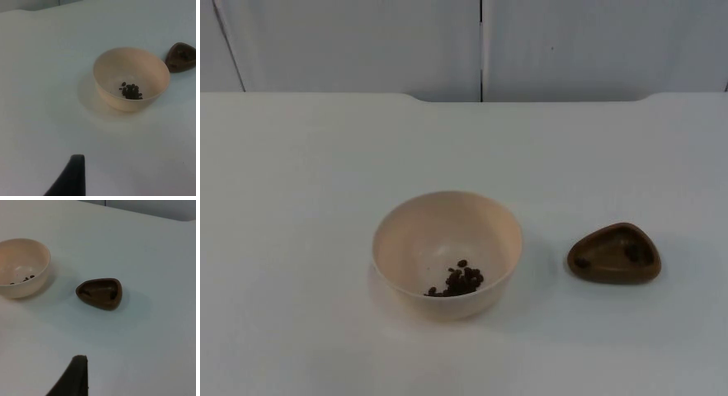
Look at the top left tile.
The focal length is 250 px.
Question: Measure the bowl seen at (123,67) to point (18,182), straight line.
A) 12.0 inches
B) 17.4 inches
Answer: A

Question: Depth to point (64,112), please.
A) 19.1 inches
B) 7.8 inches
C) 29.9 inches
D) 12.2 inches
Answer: A

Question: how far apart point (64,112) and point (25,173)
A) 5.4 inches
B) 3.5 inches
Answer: A

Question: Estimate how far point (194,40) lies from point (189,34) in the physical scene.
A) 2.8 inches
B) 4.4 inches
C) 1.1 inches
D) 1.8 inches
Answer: C

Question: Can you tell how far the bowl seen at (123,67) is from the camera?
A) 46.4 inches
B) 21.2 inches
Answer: B

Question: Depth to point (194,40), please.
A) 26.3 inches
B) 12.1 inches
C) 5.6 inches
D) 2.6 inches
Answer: A

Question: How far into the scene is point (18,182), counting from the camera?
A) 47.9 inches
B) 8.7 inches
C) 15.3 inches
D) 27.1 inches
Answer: C

